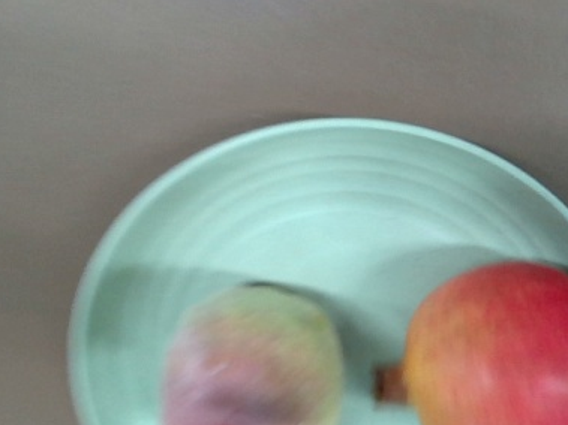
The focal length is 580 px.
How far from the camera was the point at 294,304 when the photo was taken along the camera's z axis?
22.7cm

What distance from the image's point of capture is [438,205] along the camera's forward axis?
223 mm

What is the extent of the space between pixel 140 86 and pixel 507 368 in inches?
6.85

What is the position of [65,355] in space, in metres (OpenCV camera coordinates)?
(-0.106, 0.069, 0.276)

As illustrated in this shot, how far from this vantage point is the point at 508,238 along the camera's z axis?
0.226m

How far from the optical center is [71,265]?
263 mm

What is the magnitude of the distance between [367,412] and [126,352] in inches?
4.43

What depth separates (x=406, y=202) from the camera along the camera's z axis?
225 millimetres

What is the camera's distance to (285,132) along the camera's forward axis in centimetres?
21.7

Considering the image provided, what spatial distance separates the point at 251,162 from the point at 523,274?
109mm

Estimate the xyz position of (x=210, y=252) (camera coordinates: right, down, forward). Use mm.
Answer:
(-31, 17, 244)

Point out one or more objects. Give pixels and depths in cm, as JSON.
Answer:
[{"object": "tan fruit", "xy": [254, 391], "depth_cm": 19.9}, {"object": "red-yellow fruit", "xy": [517, 374], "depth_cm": 18.0}, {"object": "plate", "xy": [337, 234], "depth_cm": 23.5}]

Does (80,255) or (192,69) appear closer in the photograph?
(192,69)

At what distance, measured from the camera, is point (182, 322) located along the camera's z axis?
254mm

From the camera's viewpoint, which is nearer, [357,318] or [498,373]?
[498,373]

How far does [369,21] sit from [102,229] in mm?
141

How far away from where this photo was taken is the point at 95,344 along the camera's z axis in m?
0.261
